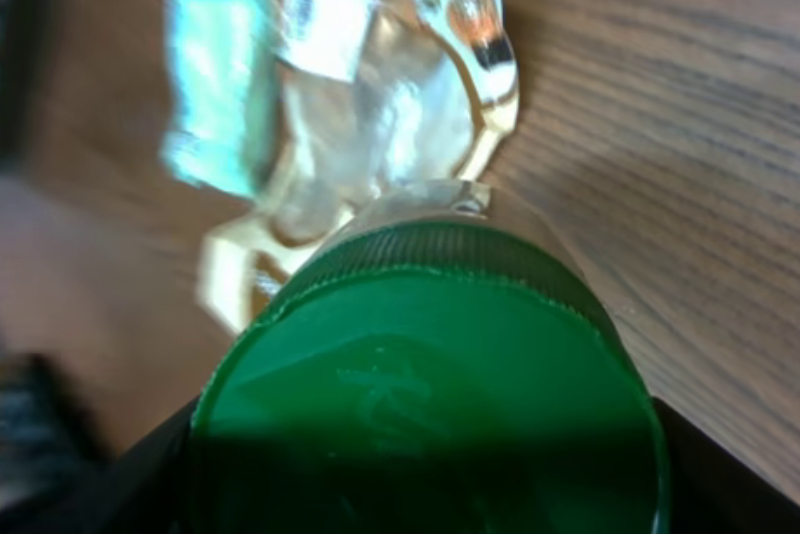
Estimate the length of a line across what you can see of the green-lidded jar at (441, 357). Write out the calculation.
Physical span ≈ 5.0 cm
Opposite edges: (226, 357), (626, 357)
Span in pixels = 626 - 226 = 400 px
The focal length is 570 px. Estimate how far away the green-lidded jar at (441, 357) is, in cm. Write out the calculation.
Depth = focal length · physical span / span in pixels = 570 · 5.0 / 400 = 7.1 cm
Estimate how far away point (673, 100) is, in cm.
21.6
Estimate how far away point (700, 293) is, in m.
0.216
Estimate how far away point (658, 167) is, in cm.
22.1
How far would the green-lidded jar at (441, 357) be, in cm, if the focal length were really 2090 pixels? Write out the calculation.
Depth = focal length · physical span / span in pixels = 2090 · 5.0 / 400 = 26.1 cm
